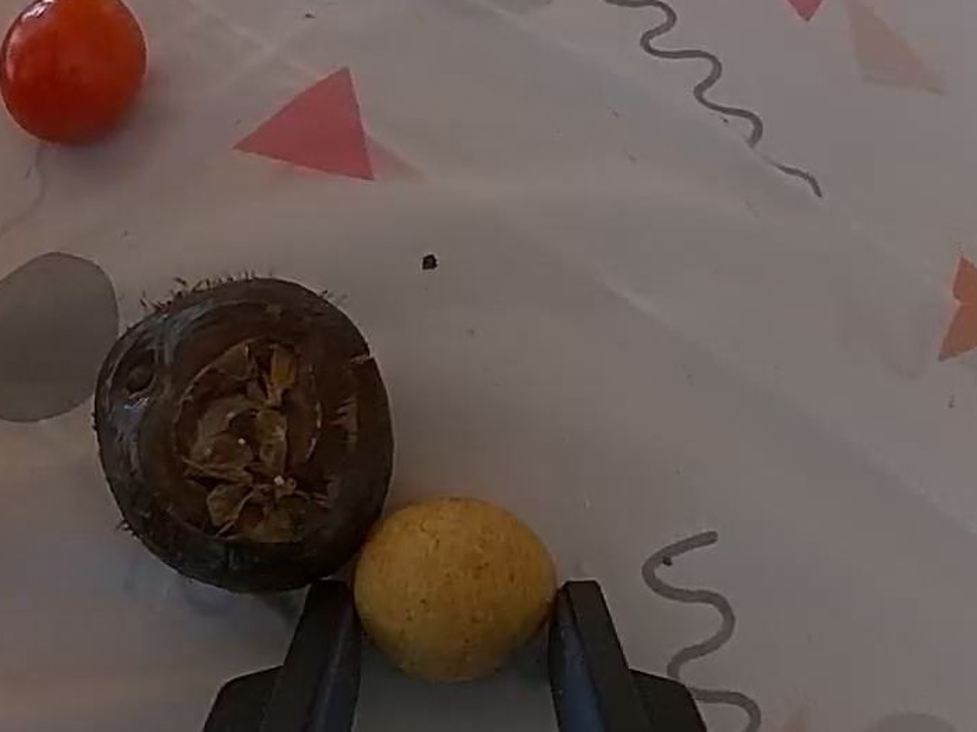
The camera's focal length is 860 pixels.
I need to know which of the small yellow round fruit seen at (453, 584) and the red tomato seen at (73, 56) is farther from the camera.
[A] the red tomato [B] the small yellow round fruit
[A] the red tomato
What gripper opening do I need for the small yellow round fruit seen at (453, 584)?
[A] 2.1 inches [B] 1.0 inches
[B] 1.0 inches
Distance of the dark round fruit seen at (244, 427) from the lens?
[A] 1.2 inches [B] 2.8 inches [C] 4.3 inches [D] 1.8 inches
[C] 4.3 inches
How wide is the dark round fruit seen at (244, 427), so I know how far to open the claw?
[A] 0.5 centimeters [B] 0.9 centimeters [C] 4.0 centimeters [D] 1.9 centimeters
[C] 4.0 centimeters
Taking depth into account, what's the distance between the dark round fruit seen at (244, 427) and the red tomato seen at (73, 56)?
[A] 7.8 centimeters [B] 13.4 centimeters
[A] 7.8 centimeters
